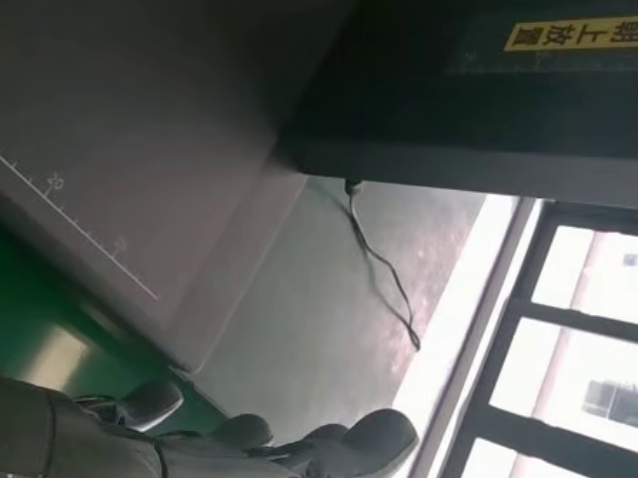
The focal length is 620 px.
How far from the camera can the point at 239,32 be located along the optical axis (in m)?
0.32

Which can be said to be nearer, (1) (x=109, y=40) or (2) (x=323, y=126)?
(1) (x=109, y=40)

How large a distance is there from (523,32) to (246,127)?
0.15 m

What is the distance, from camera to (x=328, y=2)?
37.7cm

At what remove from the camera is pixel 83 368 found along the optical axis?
29.7 centimetres

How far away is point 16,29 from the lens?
22.0cm

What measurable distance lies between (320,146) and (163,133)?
0.318ft

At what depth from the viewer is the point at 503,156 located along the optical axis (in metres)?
0.30

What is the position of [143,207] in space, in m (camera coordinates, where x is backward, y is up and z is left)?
(-0.284, 0.015, 0.083)

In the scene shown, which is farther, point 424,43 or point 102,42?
point 424,43

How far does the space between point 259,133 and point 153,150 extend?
0.08 metres

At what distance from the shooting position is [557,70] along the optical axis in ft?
1.02

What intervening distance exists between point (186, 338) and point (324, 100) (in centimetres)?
15.7

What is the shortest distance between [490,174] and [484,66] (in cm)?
6.0

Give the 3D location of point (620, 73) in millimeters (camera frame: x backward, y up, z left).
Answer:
(-296, 74, -134)

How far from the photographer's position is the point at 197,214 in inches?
12.40

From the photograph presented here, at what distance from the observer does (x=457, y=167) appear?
12.39 inches

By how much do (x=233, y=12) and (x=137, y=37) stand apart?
2.53 inches

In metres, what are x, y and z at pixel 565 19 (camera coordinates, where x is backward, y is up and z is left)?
(-0.326, 0.109, -0.121)

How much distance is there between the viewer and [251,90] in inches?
13.15

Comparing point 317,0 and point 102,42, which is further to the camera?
point 317,0
